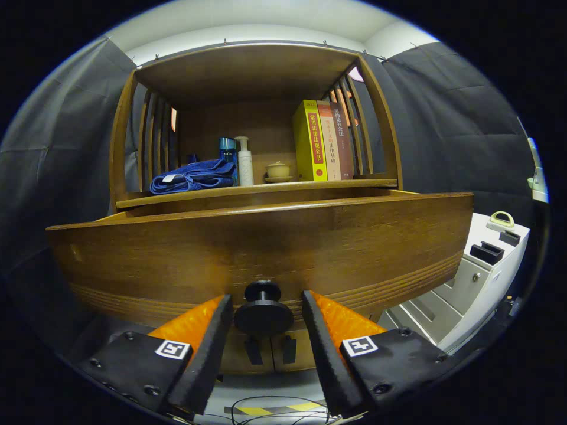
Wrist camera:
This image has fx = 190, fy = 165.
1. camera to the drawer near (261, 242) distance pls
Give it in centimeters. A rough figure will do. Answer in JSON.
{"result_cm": 13}
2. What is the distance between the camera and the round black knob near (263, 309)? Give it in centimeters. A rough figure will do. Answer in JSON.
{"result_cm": 11}
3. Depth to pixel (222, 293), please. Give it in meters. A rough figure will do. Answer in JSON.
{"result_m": 0.14}
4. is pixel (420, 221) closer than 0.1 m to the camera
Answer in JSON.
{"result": false}
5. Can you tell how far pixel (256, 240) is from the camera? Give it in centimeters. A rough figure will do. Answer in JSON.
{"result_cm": 13}
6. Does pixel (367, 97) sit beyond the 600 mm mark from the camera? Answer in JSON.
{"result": true}
